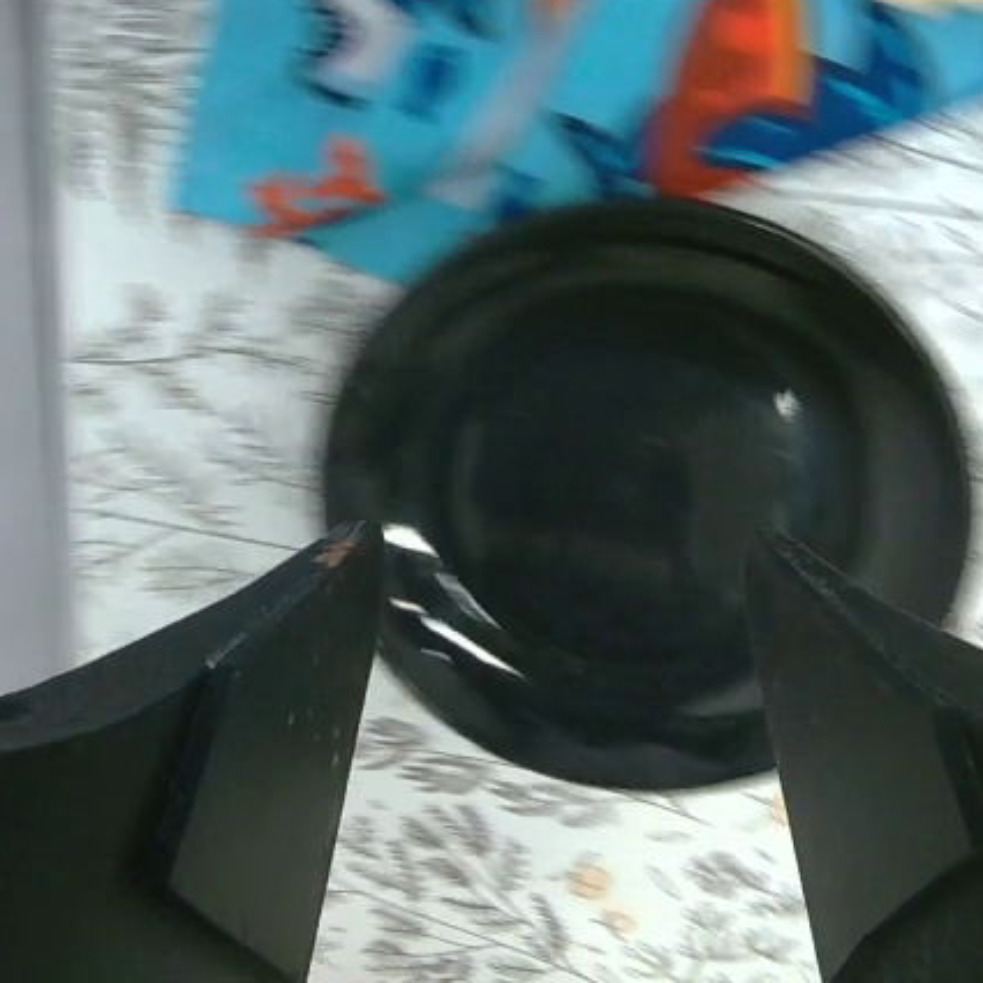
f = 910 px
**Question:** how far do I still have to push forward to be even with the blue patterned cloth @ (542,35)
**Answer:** 91mm more.

